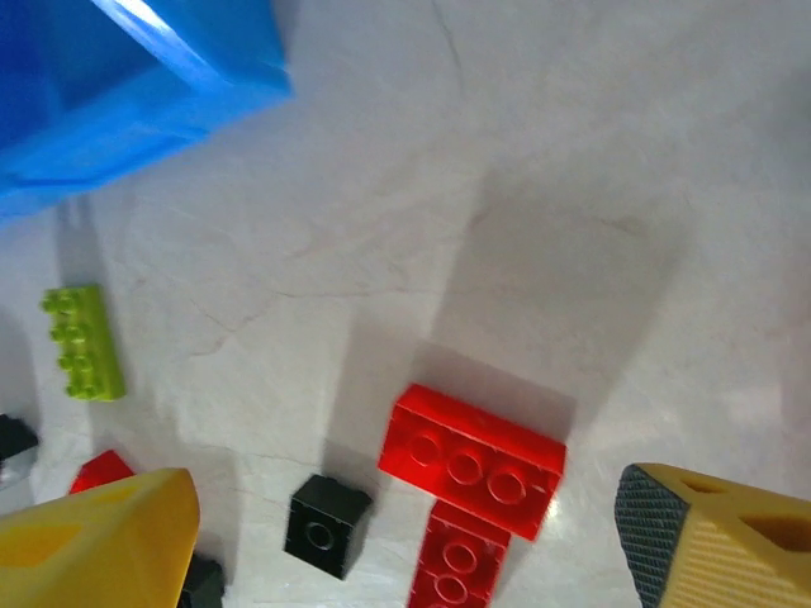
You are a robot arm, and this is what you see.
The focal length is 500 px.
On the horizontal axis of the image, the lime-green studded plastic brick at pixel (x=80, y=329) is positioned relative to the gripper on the left.
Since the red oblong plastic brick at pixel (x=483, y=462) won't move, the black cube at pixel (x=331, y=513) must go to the right in the image to meet it.
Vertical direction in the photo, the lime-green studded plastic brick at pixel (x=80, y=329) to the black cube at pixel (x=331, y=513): down.
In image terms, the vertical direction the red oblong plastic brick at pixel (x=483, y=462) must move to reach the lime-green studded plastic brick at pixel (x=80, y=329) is up.
